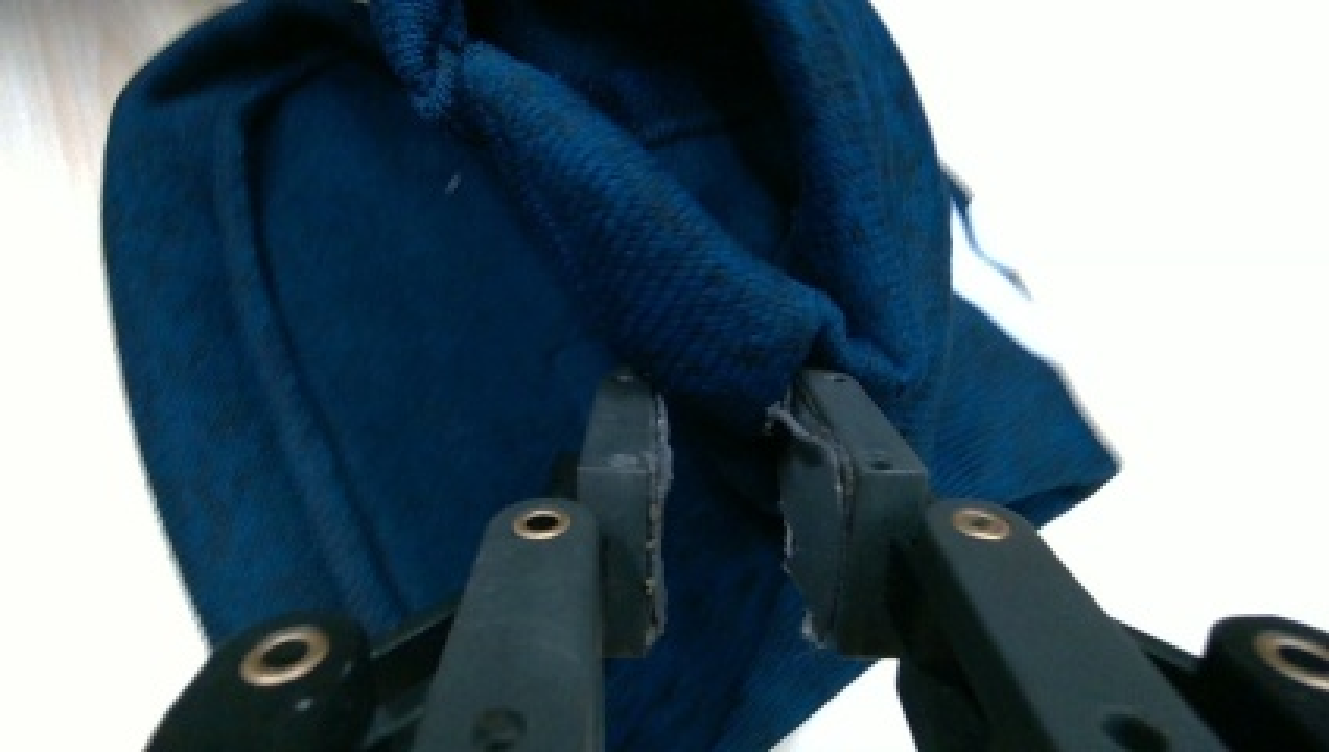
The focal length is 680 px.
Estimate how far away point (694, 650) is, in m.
0.122
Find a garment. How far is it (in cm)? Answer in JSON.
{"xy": [459, 202], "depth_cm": 18.2}
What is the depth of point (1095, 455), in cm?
17.1
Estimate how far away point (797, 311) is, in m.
0.098
